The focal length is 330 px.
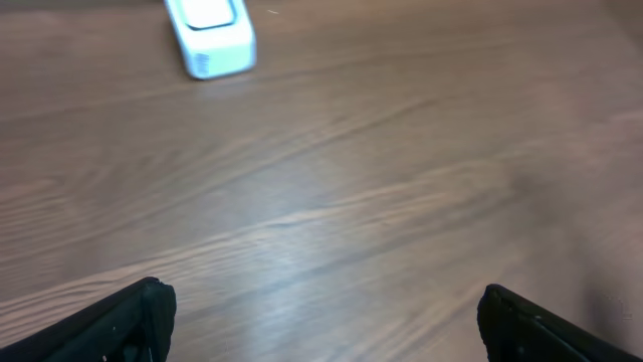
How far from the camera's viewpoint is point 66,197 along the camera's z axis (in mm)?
361

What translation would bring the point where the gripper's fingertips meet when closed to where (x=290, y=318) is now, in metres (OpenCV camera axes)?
(-0.035, 0.119, 0.271)

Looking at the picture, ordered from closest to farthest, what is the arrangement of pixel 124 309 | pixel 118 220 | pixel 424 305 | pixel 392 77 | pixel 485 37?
pixel 124 309 → pixel 118 220 → pixel 424 305 → pixel 392 77 → pixel 485 37

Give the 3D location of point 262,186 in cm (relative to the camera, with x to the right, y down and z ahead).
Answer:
(-7.7, 0.6, 41.8)

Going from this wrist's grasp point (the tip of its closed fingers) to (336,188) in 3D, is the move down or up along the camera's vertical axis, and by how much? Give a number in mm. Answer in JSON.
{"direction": "up", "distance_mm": 25}

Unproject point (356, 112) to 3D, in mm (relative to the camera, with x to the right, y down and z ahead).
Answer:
(51, -106, 496)

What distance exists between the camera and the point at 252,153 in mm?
433

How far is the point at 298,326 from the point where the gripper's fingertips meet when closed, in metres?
0.30

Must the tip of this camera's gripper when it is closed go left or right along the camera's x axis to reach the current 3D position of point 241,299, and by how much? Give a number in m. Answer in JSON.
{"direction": "left", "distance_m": 0.089}

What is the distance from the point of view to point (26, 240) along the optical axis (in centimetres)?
33.7

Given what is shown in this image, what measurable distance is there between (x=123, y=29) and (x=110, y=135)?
0.567ft

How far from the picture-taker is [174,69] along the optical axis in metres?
0.45

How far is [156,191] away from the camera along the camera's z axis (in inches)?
15.18

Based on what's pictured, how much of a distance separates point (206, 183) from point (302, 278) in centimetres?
16.5

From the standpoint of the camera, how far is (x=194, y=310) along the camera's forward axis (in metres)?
0.35

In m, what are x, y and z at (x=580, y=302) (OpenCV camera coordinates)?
(0.364, 0.170, 0.456)

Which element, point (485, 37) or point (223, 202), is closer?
point (223, 202)

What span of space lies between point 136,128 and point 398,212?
0.36 metres

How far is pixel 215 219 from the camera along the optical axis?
15.30 inches

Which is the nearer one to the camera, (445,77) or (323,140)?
(323,140)

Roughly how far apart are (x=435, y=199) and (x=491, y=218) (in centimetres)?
9.2

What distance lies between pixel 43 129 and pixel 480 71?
26.40 inches

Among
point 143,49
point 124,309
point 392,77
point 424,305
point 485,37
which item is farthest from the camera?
point 485,37

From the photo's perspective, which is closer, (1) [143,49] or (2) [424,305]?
(2) [424,305]

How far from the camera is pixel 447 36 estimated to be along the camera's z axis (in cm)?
61.1

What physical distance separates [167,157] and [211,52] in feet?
0.48

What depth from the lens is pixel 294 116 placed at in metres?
0.47
